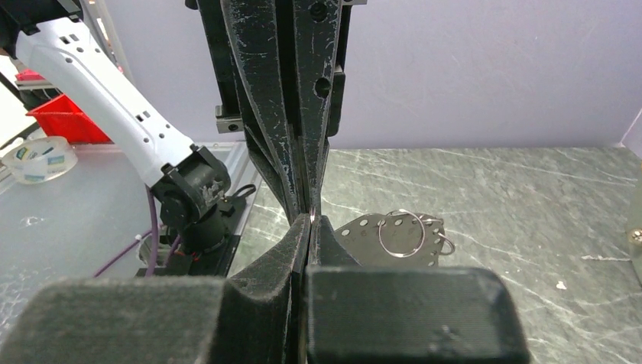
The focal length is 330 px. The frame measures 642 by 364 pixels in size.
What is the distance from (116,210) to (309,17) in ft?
1.880

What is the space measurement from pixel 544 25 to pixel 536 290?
1.424 ft

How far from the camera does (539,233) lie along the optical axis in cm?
47.6

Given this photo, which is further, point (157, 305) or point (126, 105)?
point (126, 105)

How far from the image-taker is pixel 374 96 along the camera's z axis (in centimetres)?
64.4

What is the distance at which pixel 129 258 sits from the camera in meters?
0.489

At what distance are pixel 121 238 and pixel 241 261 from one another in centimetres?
20.6

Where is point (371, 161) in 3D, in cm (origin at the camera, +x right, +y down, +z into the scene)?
(10.0, -4.0, 64.9)

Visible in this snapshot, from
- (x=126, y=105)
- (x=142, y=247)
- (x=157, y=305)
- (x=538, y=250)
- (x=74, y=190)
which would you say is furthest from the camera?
(x=74, y=190)

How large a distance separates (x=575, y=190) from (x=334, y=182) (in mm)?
407

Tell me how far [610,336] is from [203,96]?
0.735 metres

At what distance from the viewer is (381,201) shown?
55.5 cm

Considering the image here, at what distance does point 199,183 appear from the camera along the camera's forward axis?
0.405 meters

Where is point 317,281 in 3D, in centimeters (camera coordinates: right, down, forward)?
(0.0, 1.0, 3.3)

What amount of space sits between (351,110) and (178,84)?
35.4cm

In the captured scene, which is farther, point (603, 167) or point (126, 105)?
point (603, 167)

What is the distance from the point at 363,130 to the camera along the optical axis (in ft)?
2.261

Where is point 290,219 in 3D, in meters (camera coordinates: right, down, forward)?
(-0.016, 0.019, 0.172)

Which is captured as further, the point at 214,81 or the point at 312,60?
the point at 214,81

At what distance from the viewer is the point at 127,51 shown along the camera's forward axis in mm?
641

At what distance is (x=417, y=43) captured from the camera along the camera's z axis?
1.894ft

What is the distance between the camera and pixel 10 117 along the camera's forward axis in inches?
43.18

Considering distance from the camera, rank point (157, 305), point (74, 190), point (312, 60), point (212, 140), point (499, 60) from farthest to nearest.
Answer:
point (212, 140) > point (74, 190) > point (499, 60) > point (312, 60) > point (157, 305)
